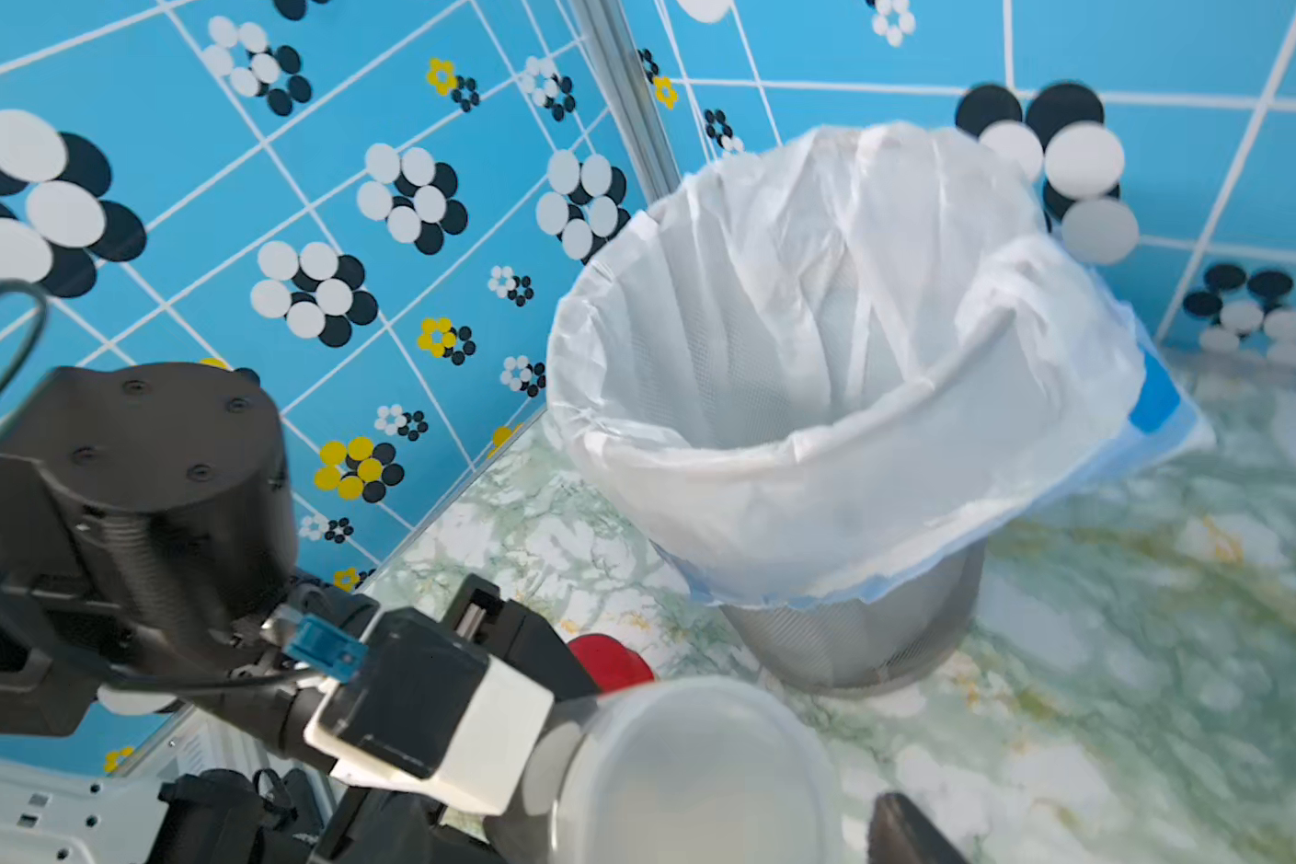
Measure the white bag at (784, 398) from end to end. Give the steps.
Actual span: about 20.8 cm
Endpoints: (625, 515), (1038, 212)
Apparent span = sqrt((1038 - 625)^2 + (515 - 212)^2) = 512 px
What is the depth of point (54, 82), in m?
0.466
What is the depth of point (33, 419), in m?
0.168
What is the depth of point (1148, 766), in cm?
35.2
